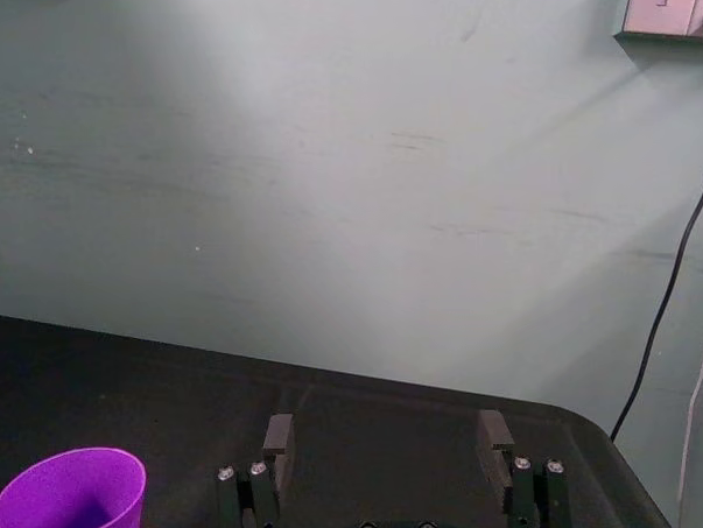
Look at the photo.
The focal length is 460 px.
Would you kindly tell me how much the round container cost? I'm sorry, but I can't tell its price from the photo.
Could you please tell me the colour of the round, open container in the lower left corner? The container is bright purple.
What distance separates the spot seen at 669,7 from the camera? 63.6 centimetres.
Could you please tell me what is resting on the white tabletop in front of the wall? The tabletop is actually black rather than white, and a round, open container can be seen at its lower left.
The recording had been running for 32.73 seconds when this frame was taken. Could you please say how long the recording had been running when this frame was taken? It had been running for 32.73 seconds.
